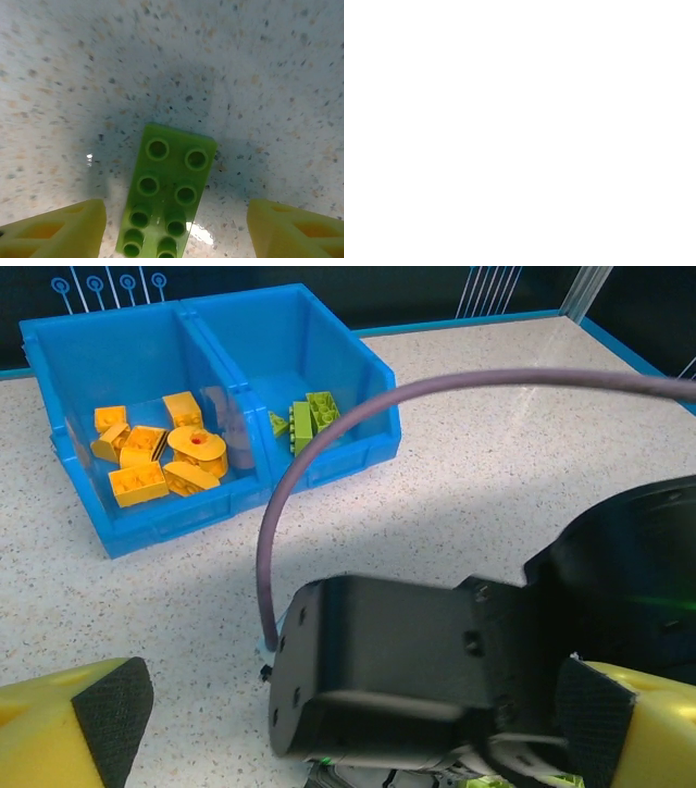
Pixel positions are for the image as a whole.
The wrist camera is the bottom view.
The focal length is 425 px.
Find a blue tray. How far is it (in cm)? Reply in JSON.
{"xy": [164, 528], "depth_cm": 37.5}
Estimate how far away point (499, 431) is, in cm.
57.8
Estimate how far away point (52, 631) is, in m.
0.344
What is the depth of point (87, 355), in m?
0.443
